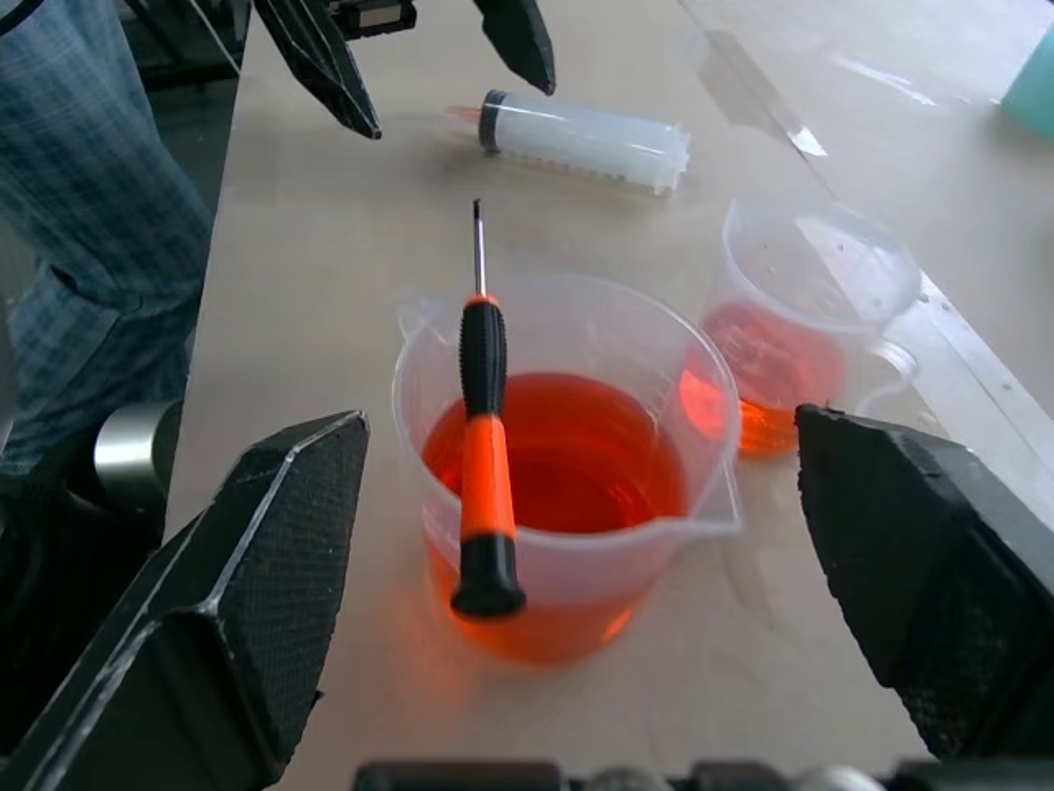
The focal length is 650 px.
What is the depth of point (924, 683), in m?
0.07
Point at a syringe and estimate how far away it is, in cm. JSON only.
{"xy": [587, 134], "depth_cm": 38.4}
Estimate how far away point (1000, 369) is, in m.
0.32
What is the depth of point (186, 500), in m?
0.28
